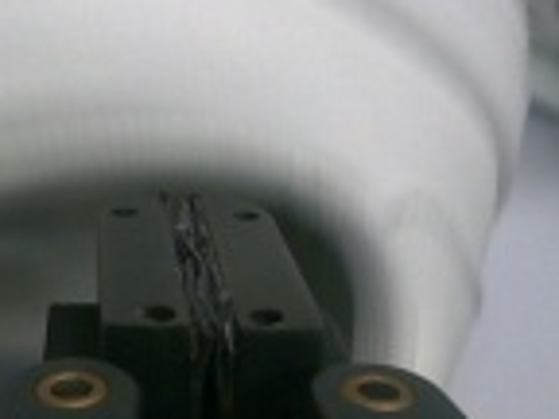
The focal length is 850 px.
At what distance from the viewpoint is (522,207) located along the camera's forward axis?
11.09 inches

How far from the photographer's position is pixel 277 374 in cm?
8.6

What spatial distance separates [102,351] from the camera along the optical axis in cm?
8.3

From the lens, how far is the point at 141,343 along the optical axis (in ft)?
0.272

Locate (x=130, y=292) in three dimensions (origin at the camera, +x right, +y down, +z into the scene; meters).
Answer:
(-0.016, 0.009, 0.088)

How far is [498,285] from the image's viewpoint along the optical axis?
9.87 inches

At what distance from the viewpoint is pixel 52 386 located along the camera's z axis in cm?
7.5

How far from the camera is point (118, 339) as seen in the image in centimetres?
8.3

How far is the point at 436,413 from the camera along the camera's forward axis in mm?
78

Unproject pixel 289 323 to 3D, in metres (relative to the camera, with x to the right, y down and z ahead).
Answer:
(0.001, 0.012, 0.086)

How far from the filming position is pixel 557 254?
0.274 meters

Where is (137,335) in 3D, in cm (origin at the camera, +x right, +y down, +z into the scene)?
(-1.4, 1.3, 8.3)
